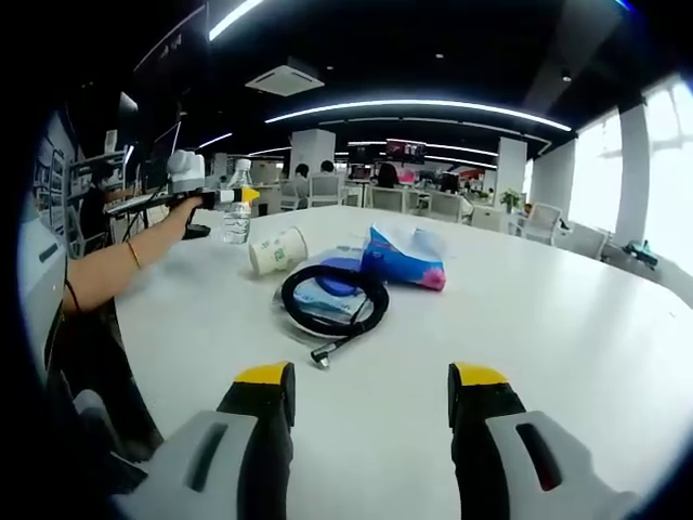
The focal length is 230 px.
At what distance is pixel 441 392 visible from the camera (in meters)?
0.164

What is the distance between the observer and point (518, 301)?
1.023 ft

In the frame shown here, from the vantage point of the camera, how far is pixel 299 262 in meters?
0.385

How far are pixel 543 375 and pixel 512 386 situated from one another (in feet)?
0.153

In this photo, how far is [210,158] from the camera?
4.101 metres

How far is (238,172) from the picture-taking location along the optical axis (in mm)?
382

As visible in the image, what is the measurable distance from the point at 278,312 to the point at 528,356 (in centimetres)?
30.5

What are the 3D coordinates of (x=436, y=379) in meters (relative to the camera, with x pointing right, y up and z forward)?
(0.065, -0.104, 0.178)

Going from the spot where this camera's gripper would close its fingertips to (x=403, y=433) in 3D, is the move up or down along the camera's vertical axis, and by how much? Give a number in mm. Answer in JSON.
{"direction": "down", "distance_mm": 65}

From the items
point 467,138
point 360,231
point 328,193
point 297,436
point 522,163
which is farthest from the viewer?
point 467,138

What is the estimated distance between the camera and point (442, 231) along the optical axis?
79.9 cm

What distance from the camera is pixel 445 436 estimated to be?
122mm

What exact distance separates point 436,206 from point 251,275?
2583mm

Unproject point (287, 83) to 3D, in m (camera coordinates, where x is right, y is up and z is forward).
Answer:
(-1.139, 2.666, 2.464)

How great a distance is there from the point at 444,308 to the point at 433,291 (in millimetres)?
49

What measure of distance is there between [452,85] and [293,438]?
393.3 centimetres

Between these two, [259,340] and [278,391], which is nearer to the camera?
[278,391]

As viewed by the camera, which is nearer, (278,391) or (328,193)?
(278,391)

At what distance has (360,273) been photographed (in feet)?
1.076

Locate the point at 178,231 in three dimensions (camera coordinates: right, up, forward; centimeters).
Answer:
(-29.6, 5.2, 27.2)

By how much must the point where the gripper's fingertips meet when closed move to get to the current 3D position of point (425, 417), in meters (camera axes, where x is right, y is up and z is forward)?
(0.035, -0.061, 0.013)

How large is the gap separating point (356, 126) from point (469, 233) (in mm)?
4858

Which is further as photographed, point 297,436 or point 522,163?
point 522,163

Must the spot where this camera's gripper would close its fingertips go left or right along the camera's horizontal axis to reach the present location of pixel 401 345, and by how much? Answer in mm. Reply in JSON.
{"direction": "right", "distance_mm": 27}

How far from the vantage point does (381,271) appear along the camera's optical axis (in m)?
0.362

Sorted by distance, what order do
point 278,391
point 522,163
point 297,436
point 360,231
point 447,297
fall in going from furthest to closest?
point 522,163, point 360,231, point 447,297, point 297,436, point 278,391

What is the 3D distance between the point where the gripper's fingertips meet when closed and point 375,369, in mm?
76
